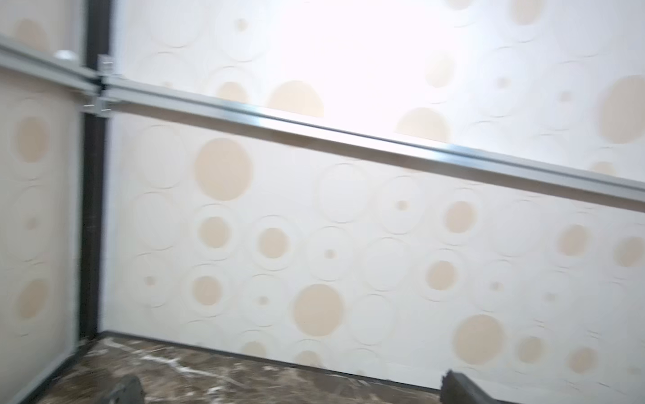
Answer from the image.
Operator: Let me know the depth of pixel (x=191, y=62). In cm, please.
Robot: 49.7 centimetres, roughly.
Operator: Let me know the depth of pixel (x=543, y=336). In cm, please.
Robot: 65.1 centimetres, roughly.
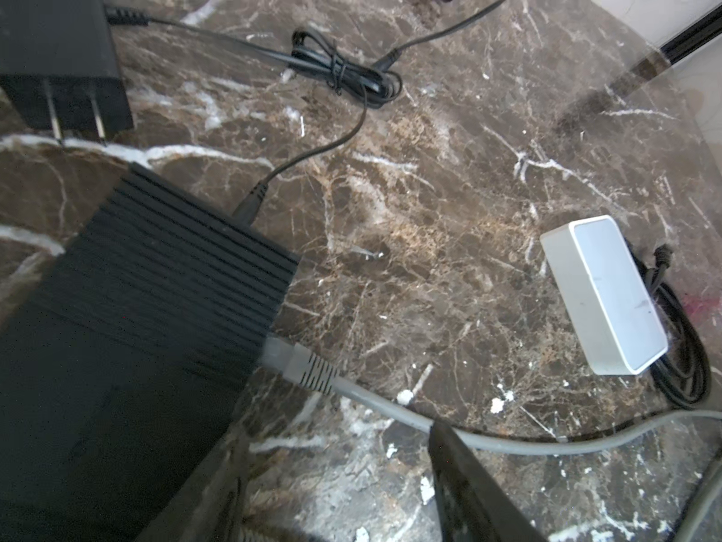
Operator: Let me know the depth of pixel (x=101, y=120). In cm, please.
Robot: 11.0 centimetres, roughly.
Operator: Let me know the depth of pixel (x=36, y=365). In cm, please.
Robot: 7.3 centimetres, roughly.
